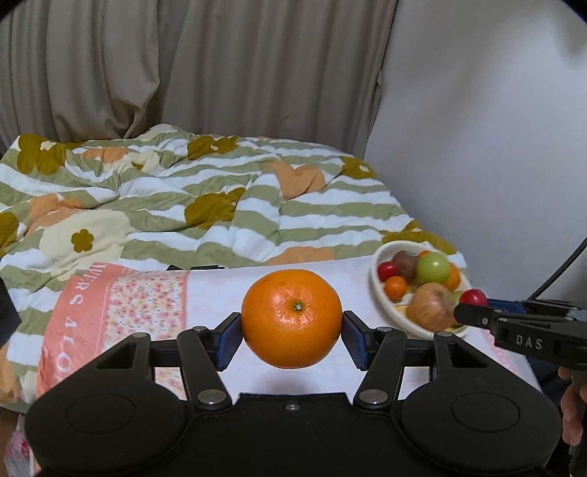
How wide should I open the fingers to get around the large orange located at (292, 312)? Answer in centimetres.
5.2cm
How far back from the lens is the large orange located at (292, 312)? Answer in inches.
5.1in
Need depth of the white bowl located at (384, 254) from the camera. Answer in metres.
0.433m
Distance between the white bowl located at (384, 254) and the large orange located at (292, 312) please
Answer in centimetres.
33.9cm
